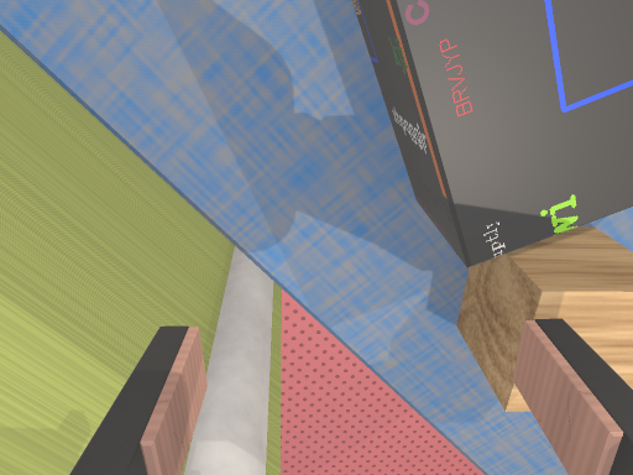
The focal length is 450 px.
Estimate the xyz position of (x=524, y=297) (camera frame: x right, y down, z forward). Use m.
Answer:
(0.049, 0.014, 0.105)

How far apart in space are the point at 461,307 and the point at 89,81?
122mm

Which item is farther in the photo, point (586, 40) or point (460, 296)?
point (460, 296)

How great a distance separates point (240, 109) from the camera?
0.369ft

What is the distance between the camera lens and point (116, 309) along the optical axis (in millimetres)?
462

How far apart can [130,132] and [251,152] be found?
1.20 inches

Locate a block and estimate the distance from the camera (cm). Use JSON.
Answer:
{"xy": [549, 288], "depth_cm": 9.9}

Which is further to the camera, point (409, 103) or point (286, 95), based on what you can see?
point (286, 95)

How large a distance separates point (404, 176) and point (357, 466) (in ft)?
4.475

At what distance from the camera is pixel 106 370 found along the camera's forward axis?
403 millimetres

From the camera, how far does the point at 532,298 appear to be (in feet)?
0.336

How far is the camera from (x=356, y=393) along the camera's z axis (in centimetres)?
117.8

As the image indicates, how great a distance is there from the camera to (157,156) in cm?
11.6

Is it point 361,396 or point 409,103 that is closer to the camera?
point 409,103

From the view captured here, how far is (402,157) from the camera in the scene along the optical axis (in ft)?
0.395

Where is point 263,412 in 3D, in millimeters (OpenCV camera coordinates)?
(-57, 190, 487)

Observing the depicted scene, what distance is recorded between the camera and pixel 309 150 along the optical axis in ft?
0.387

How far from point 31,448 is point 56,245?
209 millimetres
